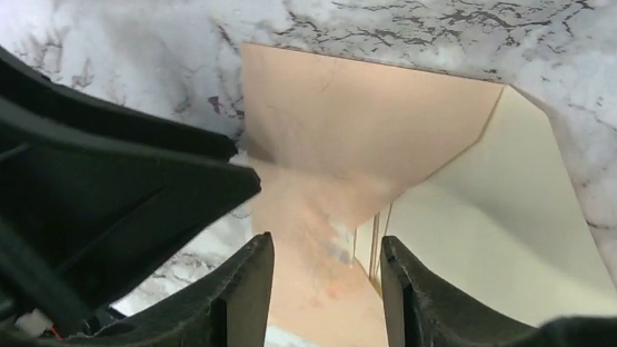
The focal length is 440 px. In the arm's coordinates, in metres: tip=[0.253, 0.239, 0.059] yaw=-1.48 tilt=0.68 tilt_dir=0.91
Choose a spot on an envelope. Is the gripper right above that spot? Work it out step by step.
Envelope: pixel (357, 144)
Going straight down, the gripper lands at: (382, 196)
Offset right in the image: about -0.011 m
Offset up in the image: about 0.021 m
Image right, in the arm's axes = (cos(yaw), sin(yaw)) = (cos(-1.48), sin(-1.48)) = (0.091, -0.996)
Image up, in the arm's axes = (-sin(yaw), cos(yaw)) = (0.996, 0.091)
Move = offset right * image right + offset up * image up = -0.011 * (0.091, -0.996) + 0.021 * (0.996, 0.091) = (0.020, 0.013) m
Target = tip + move = (0.253, 0.239) + (0.020, 0.013) = (0.273, 0.252) m
Length of the move = sqrt(0.020^2 + 0.013^2) = 0.024 m
Lined up (within 0.02 m)? 0.024 >= 0.02, so no
